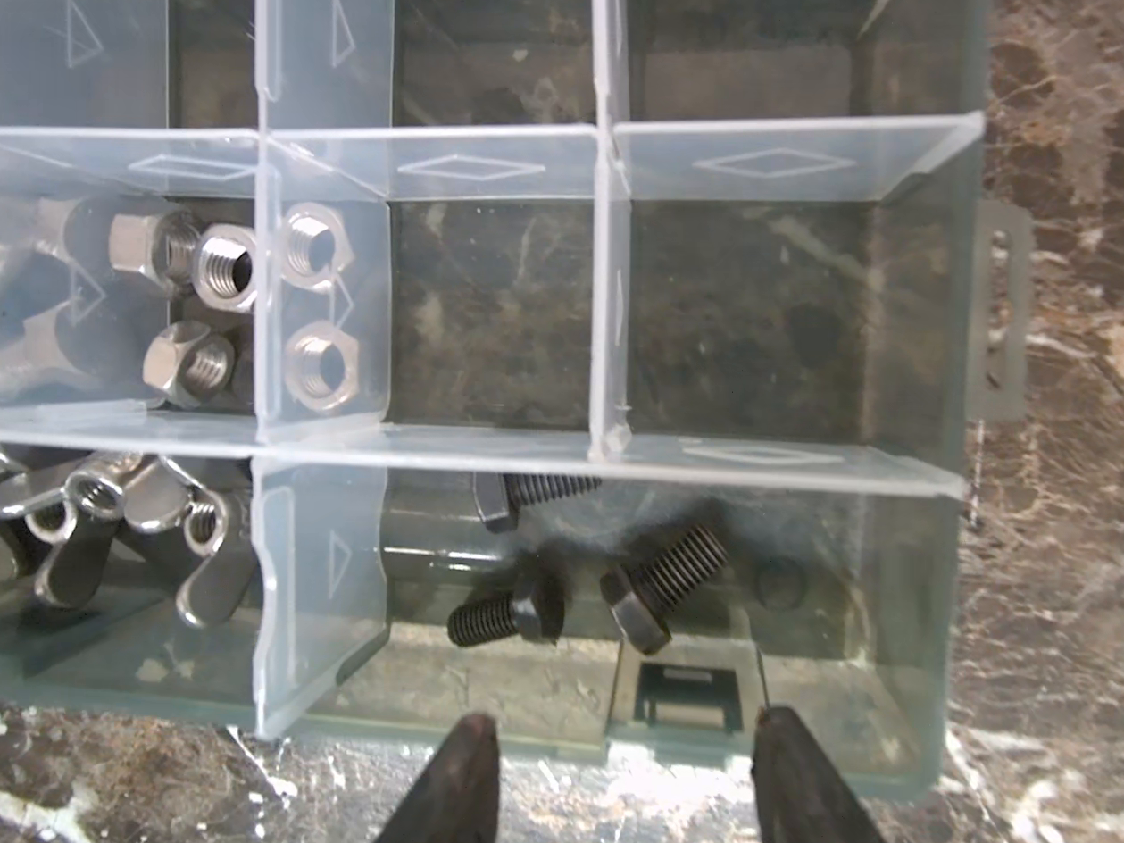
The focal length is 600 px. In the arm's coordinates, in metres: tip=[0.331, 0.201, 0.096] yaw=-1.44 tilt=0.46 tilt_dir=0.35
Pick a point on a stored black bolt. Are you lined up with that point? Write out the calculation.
Stored black bolt: at (649, 590)
Going straight down, the gripper lands at: (655, 603)
Error right in the picture ≈ -0.002 m
Error up in the picture ≈ 0.002 m
Picture right, in the arm's axes = (cos(yaw), sin(yaw)) = (cos(-1.44), sin(-1.44)) = (0.130, -0.991)
Picture up, in the arm's axes = (-sin(yaw), cos(yaw)) = (0.991, 0.130)
Move = error right × picture right + error up × picture up = -0.002 × (0.130, -0.991) + 0.002 × (0.991, 0.130) = (0.002, 0.002) m
New position = tip + move = (0.331, 0.201) + (0.002, 0.002) = (0.333, 0.203) m
Length of the move = √(0.002² + 0.002²) = 0.003 m
Lined up (within 0.02 m)? 0.003 < 0.02, so yes
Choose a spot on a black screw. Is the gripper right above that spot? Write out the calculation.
Black screw: at (524, 613)
Going straight down, the gripper lands at: (655, 603)
Error right in the picture ≈ -0.036 m
Error up in the picture ≈ -0.004 m
Picture right, in the arm's axes = (cos(yaw), sin(yaw)) = (cos(-1.44), sin(-1.44)) = (0.130, -0.991)
Picture up, in the arm's axes = (-sin(yaw), cos(yaw)) = (0.991, 0.130)
Move = error right × picture right + error up × picture up = -0.036 × (0.130, -0.991) + (-0.004) × (0.991, 0.130) = (-0.009, 0.035) m
New position = tip + move = (0.331, 0.201) + (-0.009, 0.035) = (0.322, 0.236) m
Length of the move = √((-0.009)² + 0.035²) = 0.036 m
Lined up (within 0.02 m)? 0.036 ≥ 0.02, so no
